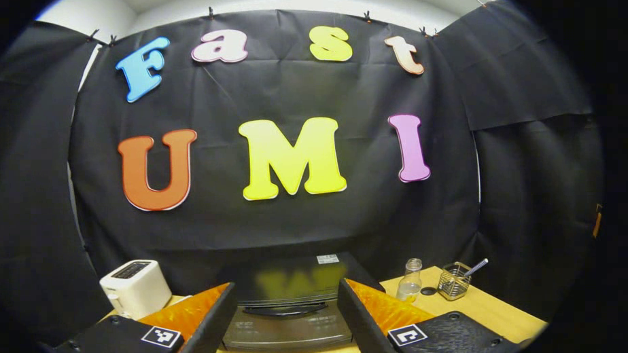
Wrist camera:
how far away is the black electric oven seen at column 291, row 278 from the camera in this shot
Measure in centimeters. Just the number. 36.5
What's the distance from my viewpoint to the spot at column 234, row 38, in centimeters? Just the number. 66.1
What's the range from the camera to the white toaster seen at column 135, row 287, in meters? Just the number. 0.309
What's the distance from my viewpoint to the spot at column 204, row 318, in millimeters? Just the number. 76
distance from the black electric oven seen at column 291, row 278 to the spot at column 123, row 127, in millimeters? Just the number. 766
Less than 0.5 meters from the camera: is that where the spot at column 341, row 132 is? No
